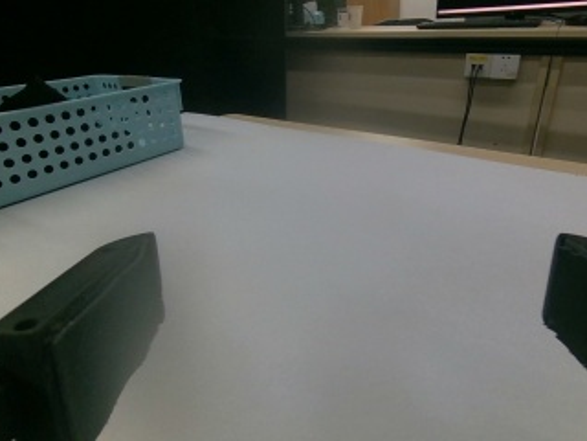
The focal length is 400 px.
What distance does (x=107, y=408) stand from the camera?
0.071 m

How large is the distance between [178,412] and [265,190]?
240 mm

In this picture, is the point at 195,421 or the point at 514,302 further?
the point at 514,302

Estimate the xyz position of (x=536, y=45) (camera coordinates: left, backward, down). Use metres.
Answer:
(-0.761, -1.196, -0.549)

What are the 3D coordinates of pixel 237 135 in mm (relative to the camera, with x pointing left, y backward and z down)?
(77, -561, -119)

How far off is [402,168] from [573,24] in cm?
130.2

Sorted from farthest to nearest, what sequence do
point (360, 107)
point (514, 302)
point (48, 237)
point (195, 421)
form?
1. point (360, 107)
2. point (48, 237)
3. point (514, 302)
4. point (195, 421)

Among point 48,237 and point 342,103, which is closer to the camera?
point 48,237

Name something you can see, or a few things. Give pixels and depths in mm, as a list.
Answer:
- basket (48, 138): 396 mm

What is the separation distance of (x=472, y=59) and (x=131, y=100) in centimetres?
124.1

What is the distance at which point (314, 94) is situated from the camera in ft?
5.689

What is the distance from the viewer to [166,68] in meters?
1.038

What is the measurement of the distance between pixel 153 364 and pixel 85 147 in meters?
0.305

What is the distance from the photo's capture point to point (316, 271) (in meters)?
0.263

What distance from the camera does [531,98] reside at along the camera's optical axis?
1289 mm

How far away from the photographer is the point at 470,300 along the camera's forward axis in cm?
22.5

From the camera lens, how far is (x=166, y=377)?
0.196 metres

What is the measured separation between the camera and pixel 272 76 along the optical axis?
136.8 centimetres
